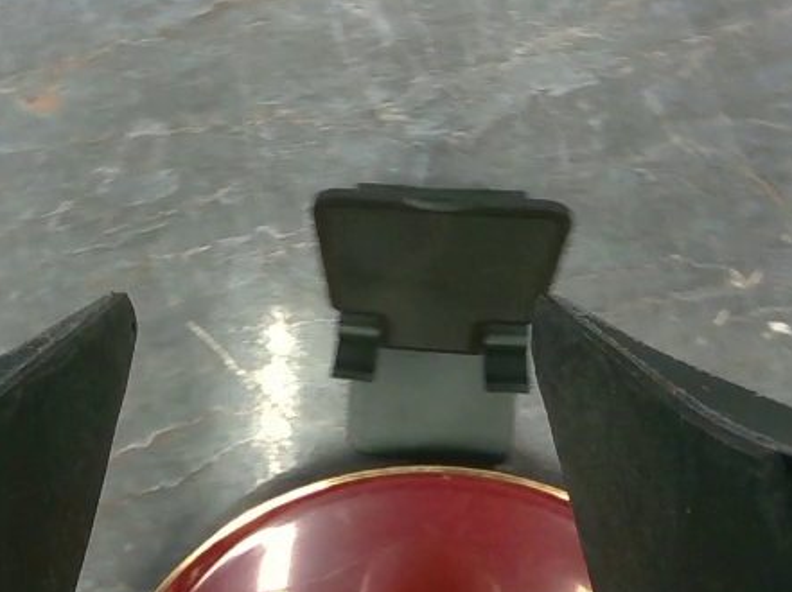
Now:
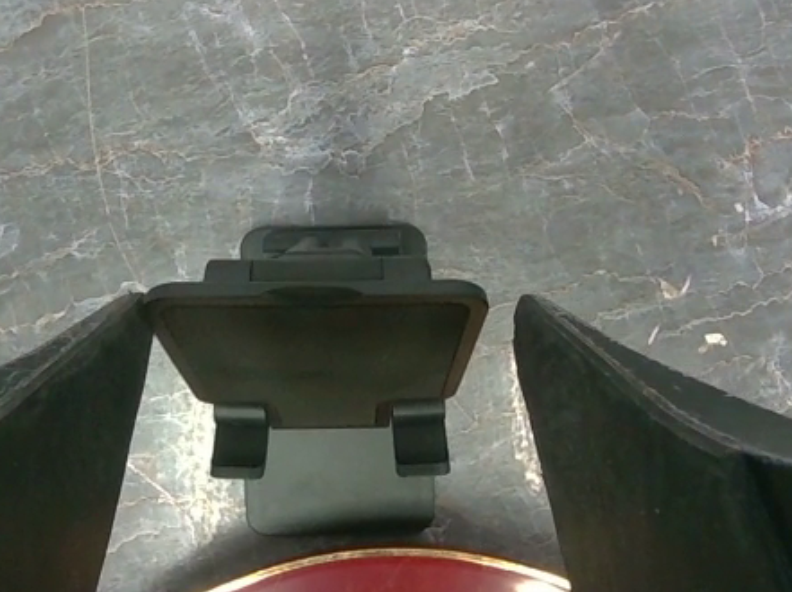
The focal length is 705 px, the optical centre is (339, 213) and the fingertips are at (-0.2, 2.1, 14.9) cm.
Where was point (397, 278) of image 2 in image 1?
[502, 200]
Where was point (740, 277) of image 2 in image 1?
out of view
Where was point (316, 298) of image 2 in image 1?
[440, 208]
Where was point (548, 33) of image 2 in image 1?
[646, 43]
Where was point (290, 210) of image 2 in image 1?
[404, 178]
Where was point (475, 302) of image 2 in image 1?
[560, 221]
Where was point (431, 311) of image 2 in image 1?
[528, 225]
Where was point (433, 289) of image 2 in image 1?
[529, 208]
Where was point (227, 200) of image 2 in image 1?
[352, 165]
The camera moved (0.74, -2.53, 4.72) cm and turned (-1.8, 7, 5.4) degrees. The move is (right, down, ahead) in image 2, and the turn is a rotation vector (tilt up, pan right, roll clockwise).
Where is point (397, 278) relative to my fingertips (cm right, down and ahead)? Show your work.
Match in image 1: (502, 200)
Lens distortion: small
Corrected for the turn = (502, 200) rotated by (1.8, -7, -5.4) degrees = (411, 167)
Shift in y = 167 − 278 = -111 px
Pixels from centre = 167 − 213 = -46 px
Depth = (focal length × move down − pixels from centre × move ahead) / shift = (705 × (-2.53) − (-46) × 4.72) / (-111) = (-1783.65 − (-217.12)) / (-111) = -1566.53 / (-111) = 14.1 cm
Right of the camera = (x − centre x) × depth / focal length = (397 − 339) × 14.1 / 705 = 1.2 cm
Down from the camera = (y − centre y) × depth / focal length = (278 − 213) × 14.1 / 705 = 1.3 cm
Offset = (right, down, depth) − fingertips = (1.2, 1.3, 14.1) − (-0.2, 2.1, 14.9) = (1.4, -0.8, -0.8) cm
Between the fingers? maybe
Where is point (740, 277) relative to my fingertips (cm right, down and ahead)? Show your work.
Match in image 1: out of view, so can't triangulate
Depth by eye ≈ 26.7 cm
Right of the camera ≈ 15.4 cm
Down from the camera ≈ 2.5 cm
Offset = (right, down, depth) − fingertips = (15.4, 2.5, 26.7) − (-0.2, 2.1, 14.9) = (15.6, 0.4, 11.8) cm
Between the fingers? no
